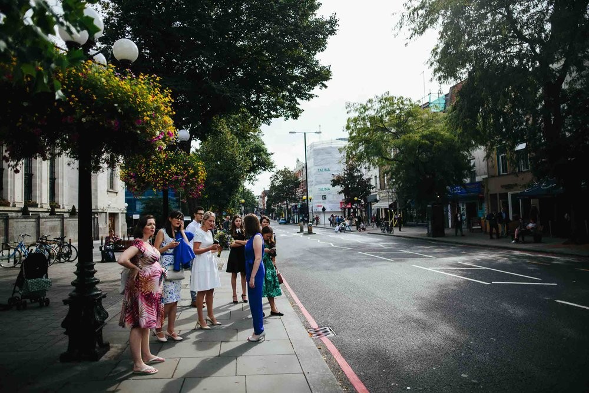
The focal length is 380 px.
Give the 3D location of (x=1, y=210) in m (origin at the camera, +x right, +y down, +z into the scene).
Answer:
(-17.60, 0.85, 22.92)

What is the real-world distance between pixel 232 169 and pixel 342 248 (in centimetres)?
1139

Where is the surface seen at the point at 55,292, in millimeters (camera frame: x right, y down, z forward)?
(-6068, 2433, 9672)

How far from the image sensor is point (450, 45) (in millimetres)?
18047

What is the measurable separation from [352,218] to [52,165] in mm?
37694

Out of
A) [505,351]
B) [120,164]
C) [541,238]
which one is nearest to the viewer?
[505,351]

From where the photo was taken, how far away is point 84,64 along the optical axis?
452cm

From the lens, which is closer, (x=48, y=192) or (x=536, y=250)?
(x=536, y=250)

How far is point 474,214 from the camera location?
34.0 meters

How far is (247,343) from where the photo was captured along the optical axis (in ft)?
17.5

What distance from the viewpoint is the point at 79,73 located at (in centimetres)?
443

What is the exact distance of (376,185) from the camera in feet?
185

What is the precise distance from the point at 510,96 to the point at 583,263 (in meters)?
8.71

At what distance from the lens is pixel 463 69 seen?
18578mm

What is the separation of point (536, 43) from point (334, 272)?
14.1m

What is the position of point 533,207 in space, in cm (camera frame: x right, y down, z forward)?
(1540, 68, 2461)

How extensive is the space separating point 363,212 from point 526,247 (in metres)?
43.1

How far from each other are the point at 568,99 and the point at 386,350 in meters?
18.1

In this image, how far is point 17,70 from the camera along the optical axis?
2354mm

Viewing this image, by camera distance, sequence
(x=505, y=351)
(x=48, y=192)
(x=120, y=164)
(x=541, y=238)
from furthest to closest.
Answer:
1. (x=48, y=192)
2. (x=541, y=238)
3. (x=120, y=164)
4. (x=505, y=351)

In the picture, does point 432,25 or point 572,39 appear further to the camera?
point 432,25

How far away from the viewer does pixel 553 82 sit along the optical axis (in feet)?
58.4

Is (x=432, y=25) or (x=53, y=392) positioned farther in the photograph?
(x=432, y=25)
